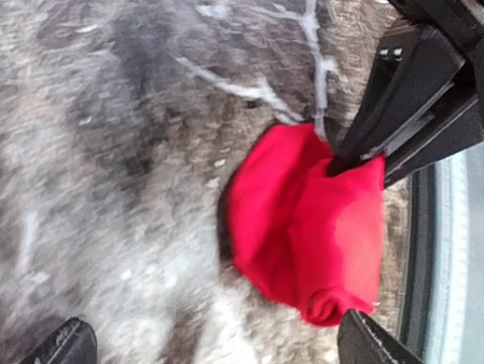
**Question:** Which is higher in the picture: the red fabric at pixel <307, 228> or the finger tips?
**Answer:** In the picture, the red fabric at pixel <307, 228> appears higher than the finger tips.

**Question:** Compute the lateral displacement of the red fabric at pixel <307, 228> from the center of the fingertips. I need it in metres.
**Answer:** Maybe 0.033 metres to the right.

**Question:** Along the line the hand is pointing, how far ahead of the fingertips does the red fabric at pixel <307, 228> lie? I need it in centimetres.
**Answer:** The red fabric at pixel <307, 228>: 4.1 centimetres.

